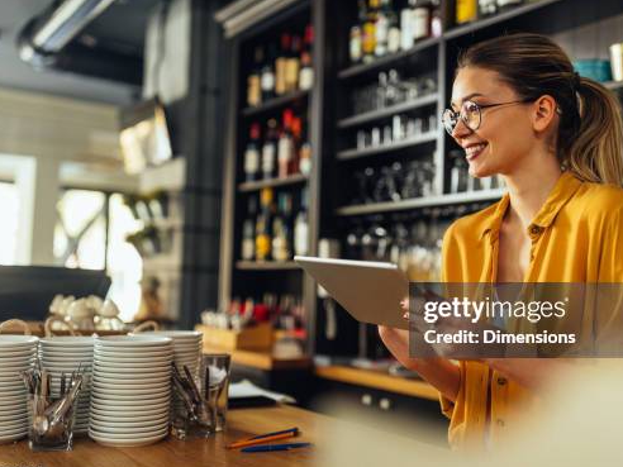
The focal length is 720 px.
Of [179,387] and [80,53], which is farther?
[80,53]

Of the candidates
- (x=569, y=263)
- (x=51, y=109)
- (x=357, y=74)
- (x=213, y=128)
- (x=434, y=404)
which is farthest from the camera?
(x=51, y=109)

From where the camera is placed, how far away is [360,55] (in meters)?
3.26

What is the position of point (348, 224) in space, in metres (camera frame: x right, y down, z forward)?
(0.18, -0.04, 3.39)

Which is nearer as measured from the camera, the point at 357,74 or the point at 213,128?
the point at 357,74

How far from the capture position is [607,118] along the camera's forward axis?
1.27 metres

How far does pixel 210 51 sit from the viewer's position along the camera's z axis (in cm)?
483

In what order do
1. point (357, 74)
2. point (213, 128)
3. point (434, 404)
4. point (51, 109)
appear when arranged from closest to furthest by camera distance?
point (434, 404) < point (357, 74) < point (213, 128) < point (51, 109)

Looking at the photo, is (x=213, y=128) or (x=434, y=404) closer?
(x=434, y=404)

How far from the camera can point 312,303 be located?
3.27m

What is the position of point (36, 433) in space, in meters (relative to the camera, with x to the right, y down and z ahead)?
(-0.43, 0.31, 1.15)

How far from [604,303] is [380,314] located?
356mm

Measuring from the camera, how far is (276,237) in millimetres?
3756

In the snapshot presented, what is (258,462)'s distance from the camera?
1.11 meters

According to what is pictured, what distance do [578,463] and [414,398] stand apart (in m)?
1.73

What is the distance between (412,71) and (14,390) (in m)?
2.39

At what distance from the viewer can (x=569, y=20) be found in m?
2.56

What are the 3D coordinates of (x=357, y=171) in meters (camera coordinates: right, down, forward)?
(0.22, -0.29, 3.40)

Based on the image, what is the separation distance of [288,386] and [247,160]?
1.43 metres

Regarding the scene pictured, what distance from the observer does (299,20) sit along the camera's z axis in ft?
12.2

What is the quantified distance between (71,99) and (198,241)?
3364mm

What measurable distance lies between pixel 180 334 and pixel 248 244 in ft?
8.50

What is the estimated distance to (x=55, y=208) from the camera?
23.8 ft
